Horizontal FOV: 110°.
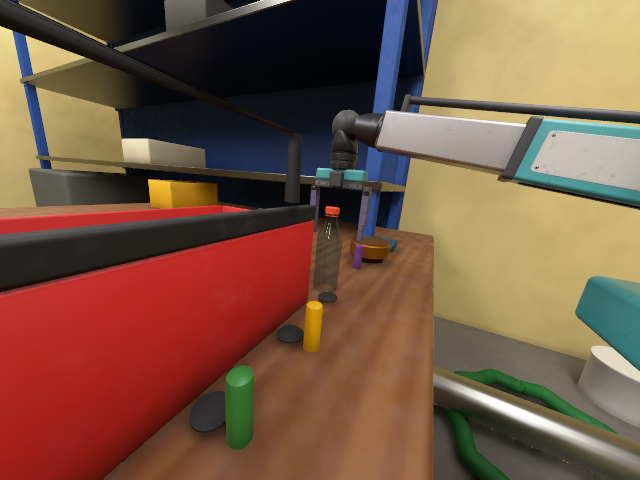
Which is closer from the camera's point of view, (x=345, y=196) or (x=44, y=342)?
(x=44, y=342)

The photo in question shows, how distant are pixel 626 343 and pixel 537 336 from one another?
2.061m

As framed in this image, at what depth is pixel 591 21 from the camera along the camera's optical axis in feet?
4.540

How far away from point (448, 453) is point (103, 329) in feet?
4.651

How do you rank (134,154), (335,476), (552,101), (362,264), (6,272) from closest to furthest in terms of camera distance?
(6,272) → (335,476) → (362,264) → (552,101) → (134,154)

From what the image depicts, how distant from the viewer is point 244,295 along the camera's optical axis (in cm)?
30.1

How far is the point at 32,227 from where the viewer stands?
11.42 inches

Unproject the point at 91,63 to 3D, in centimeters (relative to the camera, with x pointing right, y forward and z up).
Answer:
(-175.8, 173.8, 135.8)

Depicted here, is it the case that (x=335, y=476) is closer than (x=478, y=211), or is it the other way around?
(x=335, y=476)

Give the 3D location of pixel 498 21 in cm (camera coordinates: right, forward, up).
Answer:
(123.6, 156.4, 151.2)

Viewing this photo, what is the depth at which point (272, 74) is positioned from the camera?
1.658 m

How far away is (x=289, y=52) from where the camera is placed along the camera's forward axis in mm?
1352

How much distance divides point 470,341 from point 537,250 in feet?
2.801

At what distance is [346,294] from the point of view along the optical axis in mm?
541

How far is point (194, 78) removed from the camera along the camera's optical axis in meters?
1.850

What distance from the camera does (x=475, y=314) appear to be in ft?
6.430

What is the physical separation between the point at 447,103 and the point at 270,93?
2.010 m

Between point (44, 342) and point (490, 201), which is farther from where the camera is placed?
point (490, 201)

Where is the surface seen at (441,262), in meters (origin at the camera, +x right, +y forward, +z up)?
(1.078, 2.003, -0.200)

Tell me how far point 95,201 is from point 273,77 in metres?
2.348

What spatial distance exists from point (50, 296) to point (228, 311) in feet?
0.521

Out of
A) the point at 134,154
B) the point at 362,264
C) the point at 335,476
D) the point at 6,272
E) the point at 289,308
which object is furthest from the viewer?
the point at 134,154

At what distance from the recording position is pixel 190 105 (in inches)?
97.18
